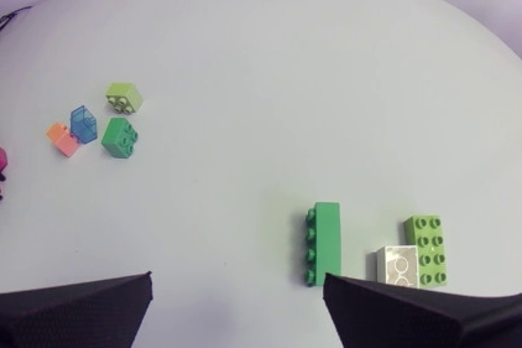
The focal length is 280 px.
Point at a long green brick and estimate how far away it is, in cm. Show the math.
Location: (323, 243)
Edge pixels: (322, 202), (322, 284)
Apparent span = 284 - 202 = 82 px
Actual span: about 6.0 cm
Distance = focal length * actual span / apparent span = 280 * 6.0 / 82 = 20.5 cm
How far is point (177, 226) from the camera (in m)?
0.24
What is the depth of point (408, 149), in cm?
24.8
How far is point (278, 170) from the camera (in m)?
0.25
